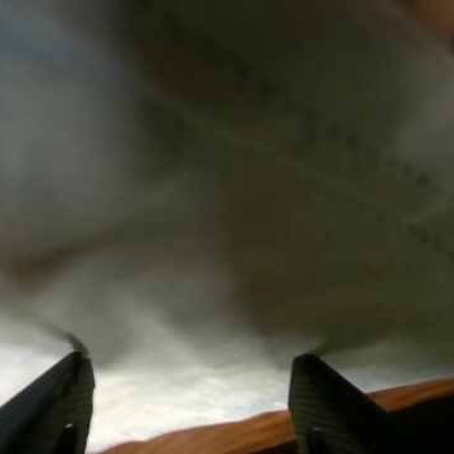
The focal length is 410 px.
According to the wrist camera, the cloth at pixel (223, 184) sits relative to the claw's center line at 5.1 cm up.
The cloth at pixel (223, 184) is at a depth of 6.1 cm.
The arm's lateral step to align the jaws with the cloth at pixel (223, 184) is 0.5 cm right.
